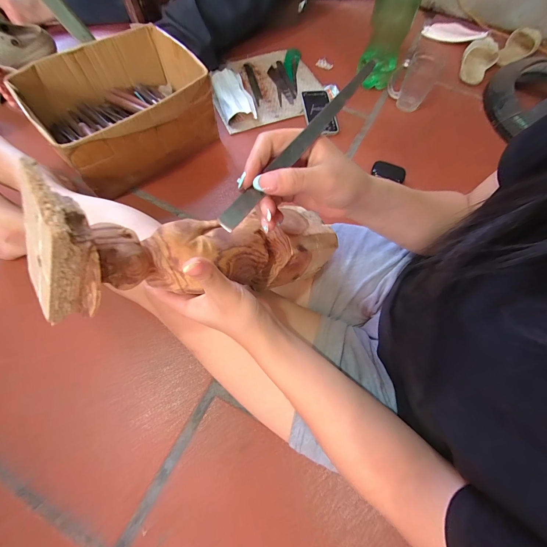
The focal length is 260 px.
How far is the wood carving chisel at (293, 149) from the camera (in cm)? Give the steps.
Endpoints: (372, 69), (222, 227)
Actual size ~ 18.2 cm
Size in pixels = sqrt((372 - 222)**2 + (227 - 69)**2) = 218 px
Depth = focal length * actual size / size in pixels = 260 * 18.2 / 218 = 21.7 cm
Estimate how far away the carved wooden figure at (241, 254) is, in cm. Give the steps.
Endpoints: (22, 188), (338, 246)
Actual size ~ 32.2 cm
Size in pixels = sqrt((338 - 22)**2 + (246 - 188)**2) = 321 px
Depth = focal length * actual size / size in pixels = 260 * 32.2 / 321 = 26.1 cm
